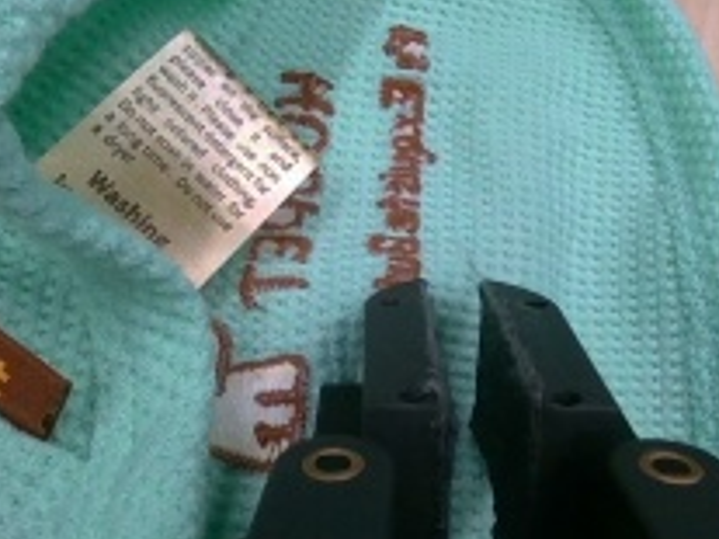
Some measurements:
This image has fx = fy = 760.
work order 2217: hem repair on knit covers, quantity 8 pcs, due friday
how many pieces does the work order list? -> 8 pcs
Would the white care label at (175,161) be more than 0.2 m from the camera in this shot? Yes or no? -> No
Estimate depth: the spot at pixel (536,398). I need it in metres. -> Approx. 0.073 m
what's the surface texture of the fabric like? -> it has a bumpy, waffle-like knit with lots of tiny raised dots.
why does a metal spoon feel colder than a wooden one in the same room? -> metal conducts heat away from your hand faster than wood does.
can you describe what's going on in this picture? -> a black two-fingered gripper is hovering over a mint green knitted fabric item. the fabric has brown embroidery on it, and a pale tag with printed text sticks out on the left. a bit of a small brown tab shows at the left edge.
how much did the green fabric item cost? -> i can't tell the price from a photo.
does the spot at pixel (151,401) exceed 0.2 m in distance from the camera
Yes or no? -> No
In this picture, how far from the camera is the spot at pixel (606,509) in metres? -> Approx. 0.067 m
